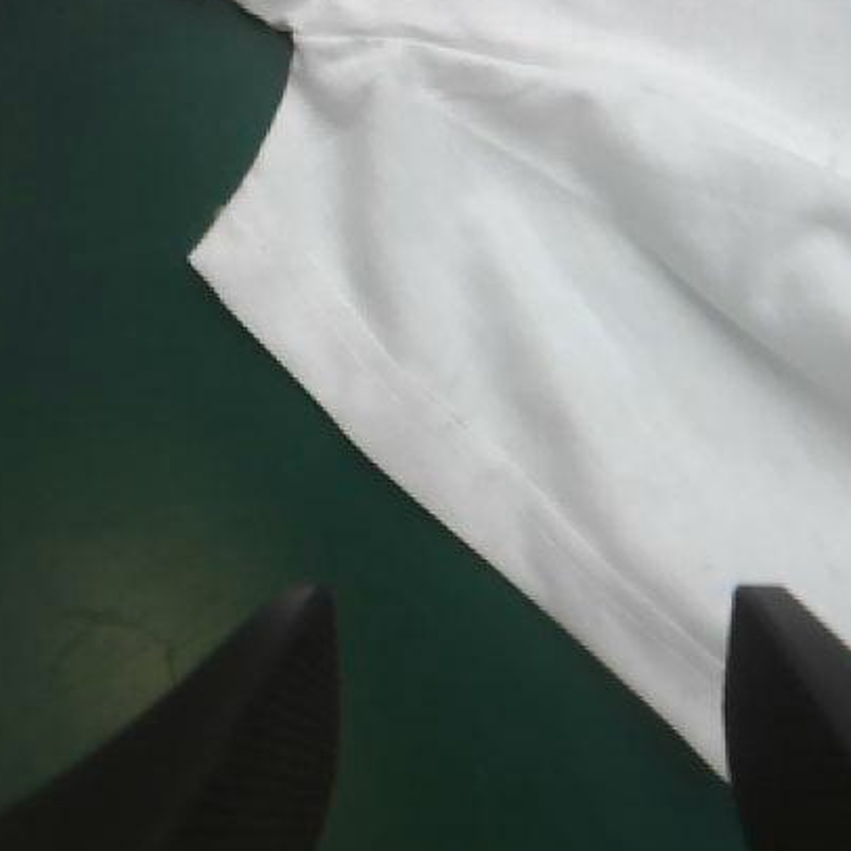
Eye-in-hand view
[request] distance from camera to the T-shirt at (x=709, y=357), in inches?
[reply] 9.2 inches.
